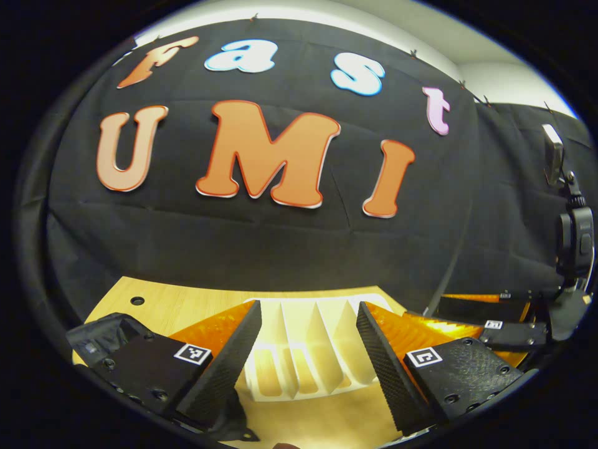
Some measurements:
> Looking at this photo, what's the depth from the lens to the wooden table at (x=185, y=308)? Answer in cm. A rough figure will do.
51 centimetres
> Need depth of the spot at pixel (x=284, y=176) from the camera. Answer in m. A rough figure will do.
0.54 metres
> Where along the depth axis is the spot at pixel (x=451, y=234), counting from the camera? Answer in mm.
781 millimetres
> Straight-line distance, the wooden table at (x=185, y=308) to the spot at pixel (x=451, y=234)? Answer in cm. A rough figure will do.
118 centimetres
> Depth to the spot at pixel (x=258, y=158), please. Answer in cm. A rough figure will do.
51 centimetres
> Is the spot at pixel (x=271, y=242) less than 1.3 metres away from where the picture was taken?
yes
